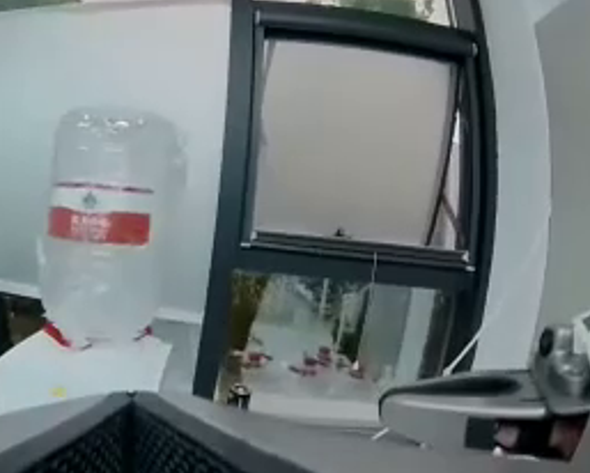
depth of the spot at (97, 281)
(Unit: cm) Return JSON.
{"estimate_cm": 49.7}
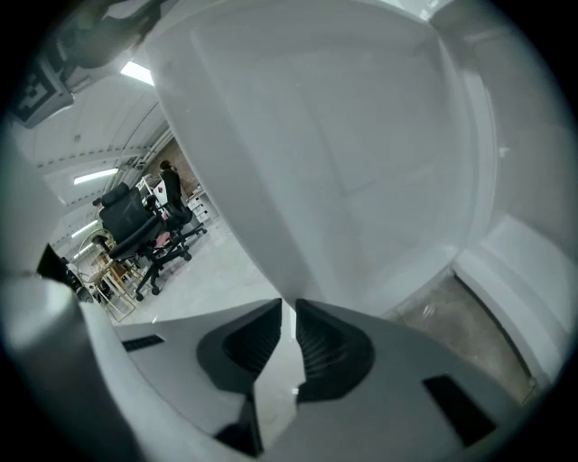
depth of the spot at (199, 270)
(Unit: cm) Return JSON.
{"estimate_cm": 79.5}
